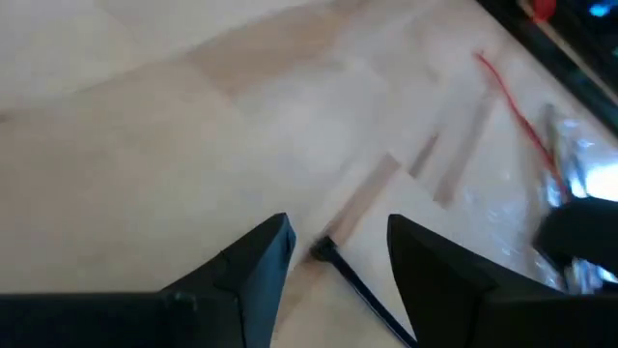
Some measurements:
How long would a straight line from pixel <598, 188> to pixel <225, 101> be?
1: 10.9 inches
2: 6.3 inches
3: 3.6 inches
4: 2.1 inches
1

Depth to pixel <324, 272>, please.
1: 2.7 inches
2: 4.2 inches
2

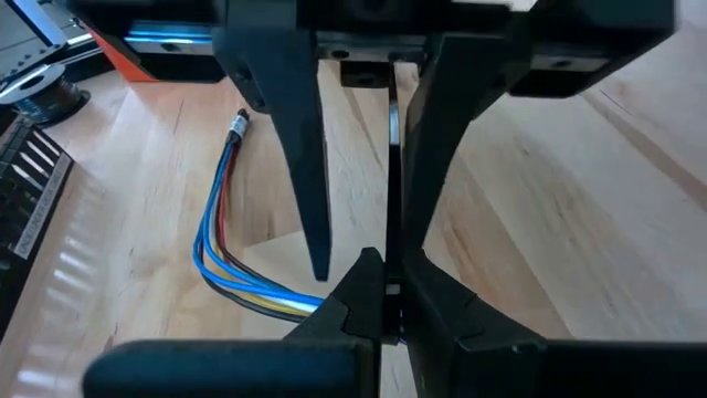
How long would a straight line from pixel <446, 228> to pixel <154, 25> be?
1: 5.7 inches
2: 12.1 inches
1

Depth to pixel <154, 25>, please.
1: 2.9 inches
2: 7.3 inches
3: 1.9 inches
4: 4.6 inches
4

